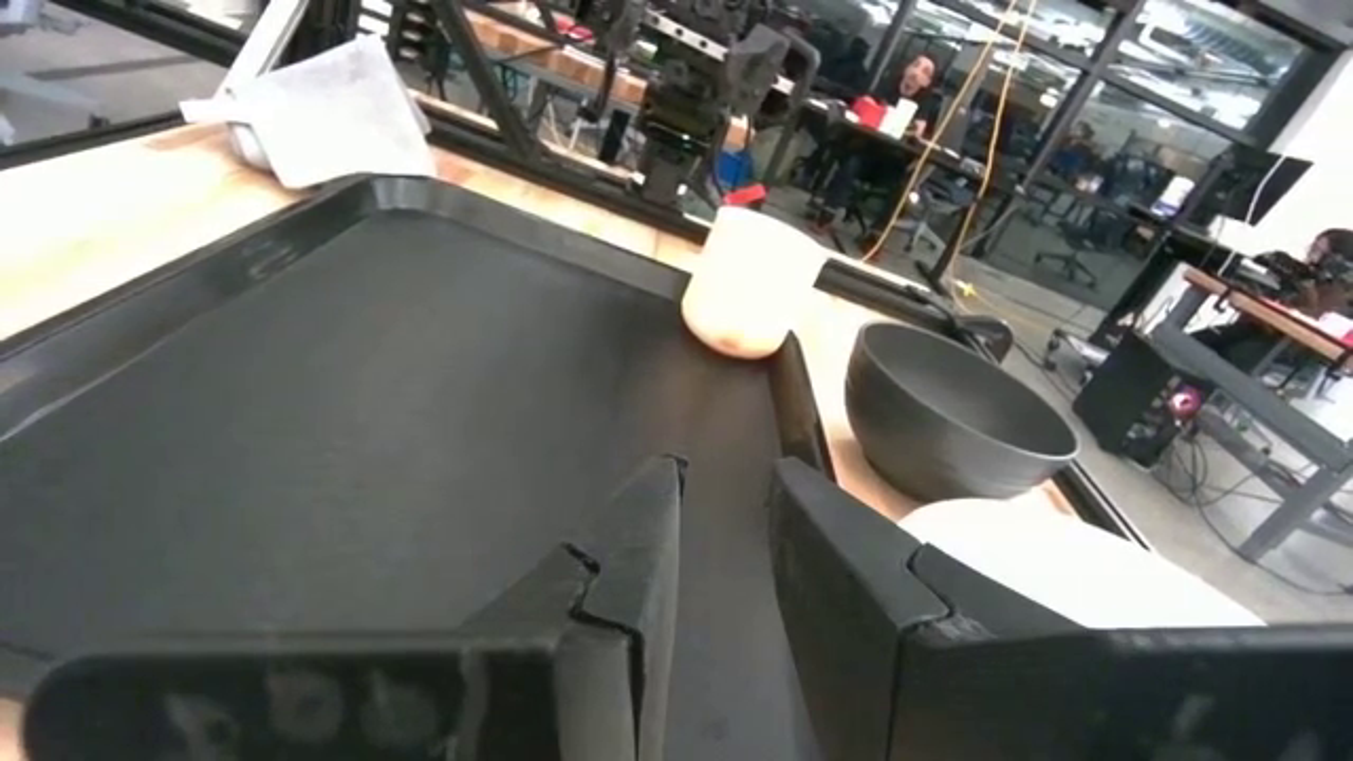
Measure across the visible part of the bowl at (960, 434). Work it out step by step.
True size ≈ 12.8 cm
Edges: (847, 376), (1047, 476)
Apparent size = √((1047 − 847)² + (476 − 376)²) = 224 px
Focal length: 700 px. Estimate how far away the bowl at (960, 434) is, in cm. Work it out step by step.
Distance from the camera = focal length × true size / apparent size = 700 × 12.8 / 224 = 40.0 cm
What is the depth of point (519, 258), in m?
0.533
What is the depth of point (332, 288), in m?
0.400
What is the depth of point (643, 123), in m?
0.693
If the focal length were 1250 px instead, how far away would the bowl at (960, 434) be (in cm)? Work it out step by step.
Distance from the camera = focal length × true size / apparent size = 1250 × 12.8 / 224 = 71.4 cm
